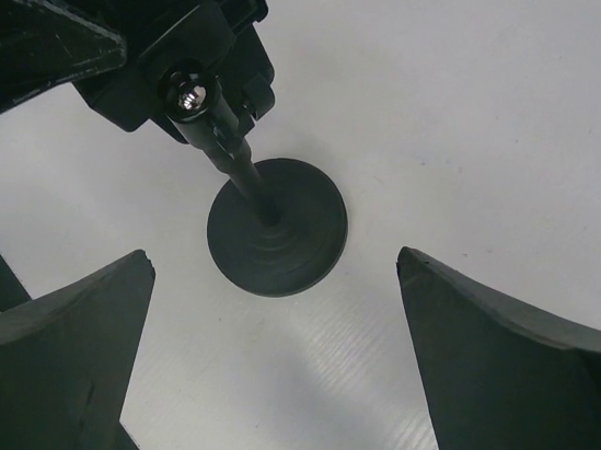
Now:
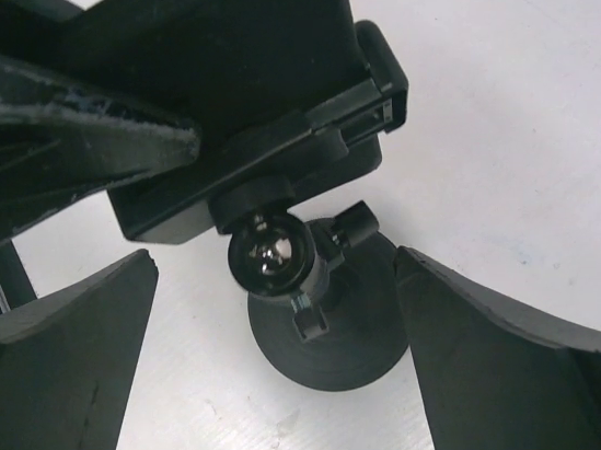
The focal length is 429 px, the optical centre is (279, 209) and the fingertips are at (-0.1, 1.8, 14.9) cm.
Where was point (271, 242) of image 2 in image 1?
[190, 89]
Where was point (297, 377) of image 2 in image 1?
[259, 290]
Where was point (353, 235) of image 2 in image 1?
[260, 109]
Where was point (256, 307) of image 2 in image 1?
[215, 238]
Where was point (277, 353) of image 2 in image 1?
[239, 271]
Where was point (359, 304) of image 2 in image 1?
[298, 216]
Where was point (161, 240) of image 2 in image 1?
[115, 117]
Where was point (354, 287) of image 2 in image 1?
[290, 205]
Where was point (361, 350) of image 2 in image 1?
[307, 252]
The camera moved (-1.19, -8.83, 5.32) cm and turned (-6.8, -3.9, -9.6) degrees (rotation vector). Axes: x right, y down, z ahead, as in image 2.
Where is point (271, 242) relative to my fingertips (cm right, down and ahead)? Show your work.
Match in image 1: (190, 89)
Lens distortion: small
Without the rotation = (190, 89) rotated by (6.8, 3.9, 9.6) degrees = (243, 22)
Disparity in y = 22 - 242 = -220 px
Pixels from centre = 22 - 209 = -187 px
Depth = (focal length * move down - pixels from centre * move ahead) / disparity = (429 * (-8.83) - (-187) * 5.32) / (-220) = (-3788.07 - (-994.84)) / (-220) = -2793.23 / (-220) = 12.7 cm
Right of the camera = (x - centre x) * depth / focal length = (271 - 279) * 12.7 / 429 = -0.2 cm
Down from the camera = (y - centre y) * depth / focal length = (242 - 209) * 12.7 / 429 = 1.0 cm
From the fingertips = (right, down, depth) - fingertips = (-0.2, 1.0, 12.7) - (-0.1, 1.8, 14.9) = (-0.1, -0.8, -2.2) cm
Would closing now pinch that exact spot? no
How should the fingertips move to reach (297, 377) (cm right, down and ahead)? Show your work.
Match in image 1: (259, 290)
Lens distortion: small
Without the rotation = (259, 290) rotated by (6.8, 3.9, 9.6) degrees = (279, 236)
Disparity in y = 236 - 377 = -141 px
Pixels from centre = 236 - 209 = 27 px
Depth = (focal length * move down - pixels from centre * move ahead) / disparity = (429 * (-8.83) - 27 * 5.32) / (-141) = (-3788.07 - 143.64) / (-141) = -3931.71 / (-141) = 27.9 cm
Right of the camera = (x - centre x) * depth / focal length = (297 - 279) * 27.9 / 429 = 1.2 cm
Down from the camera = (y - centre y) * depth / focal length = (377 - 209) * 27.9 / 429 = 10.9 cm
From the fingertips = (right, down, depth) - fingertips = (1.2, 10.9, 27.9) - (-0.1, 1.8, 14.9) = (1.3, 9.1, 13.0) cm
Would closing now pinch that exact spot? no
